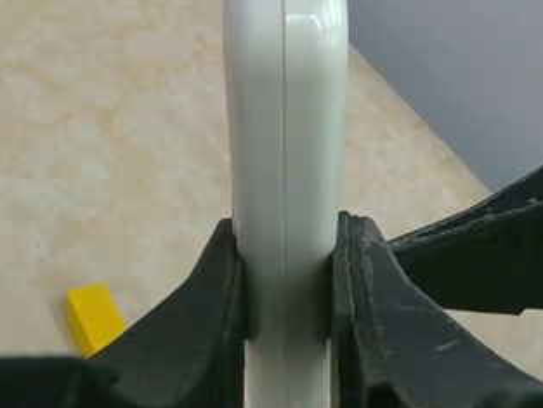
the point at 432,108 vs the point at 493,346 nearer: the point at 493,346
the point at 432,108 → the point at 200,315 length: 31.9 inches
range to the point at 61,47: 23.5 inches
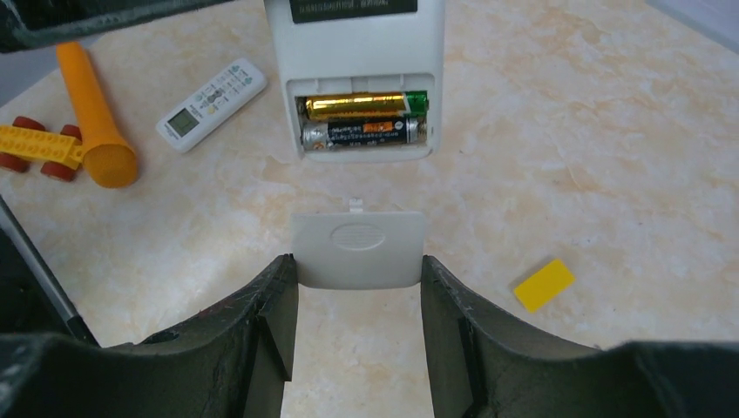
the point at 120,133 vs the point at 257,308 nearer: the point at 257,308
the point at 70,267 → the point at 376,47 length: 17.2 inches
range to the point at 70,267: 15.5 inches
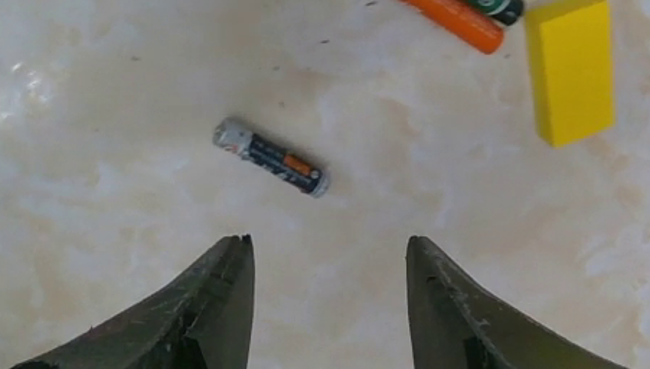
the point at 630,254 → the point at 528,88 length: 4.3 inches
range to the point at 626,273: 11.2 inches
